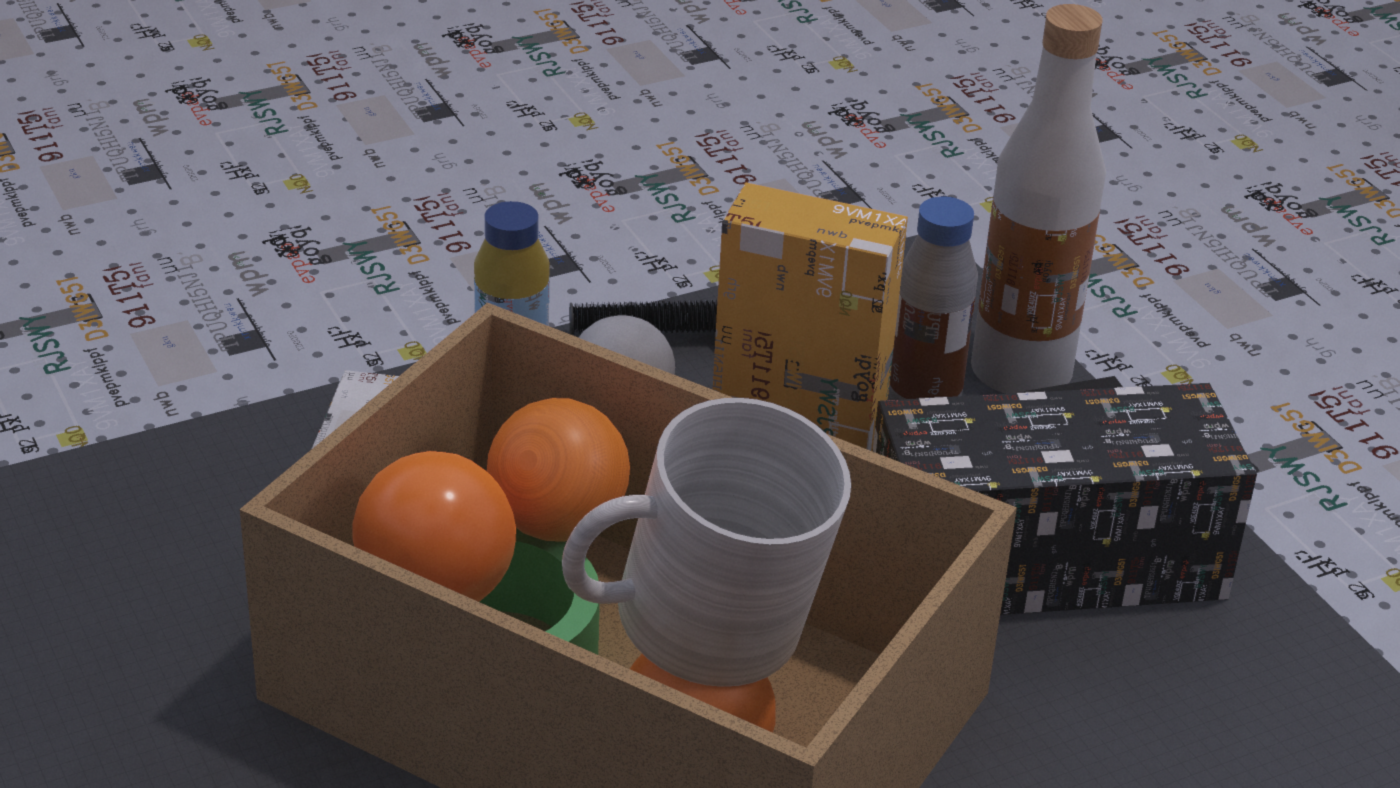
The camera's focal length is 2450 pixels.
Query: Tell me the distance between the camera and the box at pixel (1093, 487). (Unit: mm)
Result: 1224
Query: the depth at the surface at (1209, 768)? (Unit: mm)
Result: 1187
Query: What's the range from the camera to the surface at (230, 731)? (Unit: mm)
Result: 1179
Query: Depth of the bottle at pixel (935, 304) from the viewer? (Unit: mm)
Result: 1346
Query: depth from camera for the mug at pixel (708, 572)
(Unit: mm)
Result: 1060
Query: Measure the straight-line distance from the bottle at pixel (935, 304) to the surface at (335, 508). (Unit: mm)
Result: 360
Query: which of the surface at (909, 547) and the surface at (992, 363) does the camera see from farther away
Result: surface at (992, 363)
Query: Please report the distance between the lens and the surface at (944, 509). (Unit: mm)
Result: 1164
